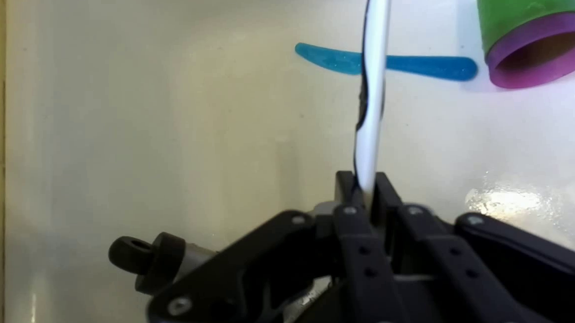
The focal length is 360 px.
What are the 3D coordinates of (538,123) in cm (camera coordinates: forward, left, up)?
(31.3, -21.9, 3.3)

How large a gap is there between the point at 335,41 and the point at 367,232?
0.300 m

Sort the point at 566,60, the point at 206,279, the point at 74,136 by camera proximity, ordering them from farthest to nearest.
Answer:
the point at 566,60 > the point at 74,136 > the point at 206,279

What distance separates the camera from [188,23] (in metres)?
0.384

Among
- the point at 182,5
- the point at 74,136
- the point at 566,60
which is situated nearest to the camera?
the point at 74,136

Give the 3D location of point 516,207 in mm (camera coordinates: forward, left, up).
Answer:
(304, -194, -39)

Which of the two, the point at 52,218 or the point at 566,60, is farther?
the point at 566,60

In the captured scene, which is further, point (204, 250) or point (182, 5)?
point (182, 5)

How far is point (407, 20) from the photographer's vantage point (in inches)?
14.12

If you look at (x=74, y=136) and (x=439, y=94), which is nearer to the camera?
(x=74, y=136)

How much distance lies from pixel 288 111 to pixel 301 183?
7.6 cm

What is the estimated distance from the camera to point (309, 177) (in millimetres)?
350

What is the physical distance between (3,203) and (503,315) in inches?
10.50

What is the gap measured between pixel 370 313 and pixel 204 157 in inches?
12.70

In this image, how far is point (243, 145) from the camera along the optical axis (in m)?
0.372

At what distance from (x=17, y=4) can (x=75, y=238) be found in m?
0.174

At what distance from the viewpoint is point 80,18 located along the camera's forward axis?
0.965 ft

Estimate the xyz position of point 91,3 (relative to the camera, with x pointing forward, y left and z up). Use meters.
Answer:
(0.304, 0.162, 0.132)

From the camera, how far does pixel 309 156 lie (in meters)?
0.355

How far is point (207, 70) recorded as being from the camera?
39.7cm

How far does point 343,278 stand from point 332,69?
0.307 metres

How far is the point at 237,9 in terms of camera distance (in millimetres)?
379

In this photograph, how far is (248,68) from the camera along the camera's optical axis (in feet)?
1.273
